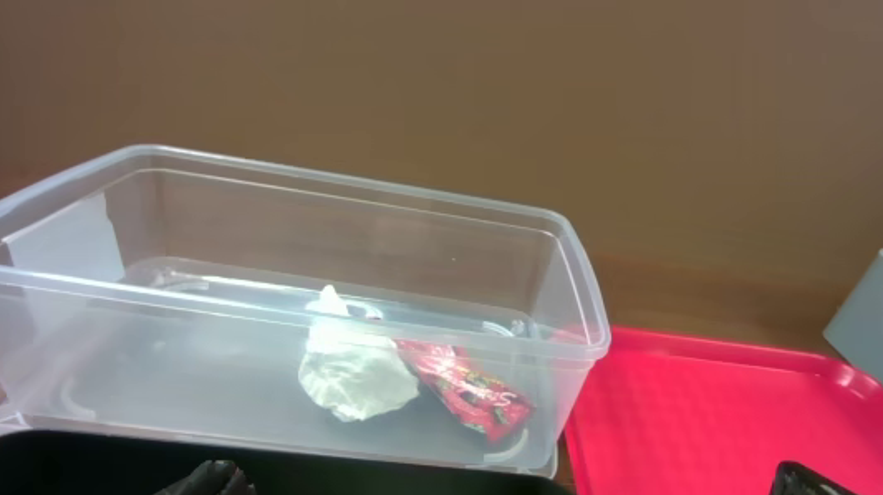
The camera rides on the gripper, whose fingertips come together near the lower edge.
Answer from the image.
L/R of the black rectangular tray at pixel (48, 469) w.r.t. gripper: left
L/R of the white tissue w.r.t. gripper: left
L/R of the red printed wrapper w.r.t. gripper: left
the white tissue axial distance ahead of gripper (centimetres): 15
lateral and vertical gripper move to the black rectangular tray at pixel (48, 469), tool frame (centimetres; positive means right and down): [-21, 10]
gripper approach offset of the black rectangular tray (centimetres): 11
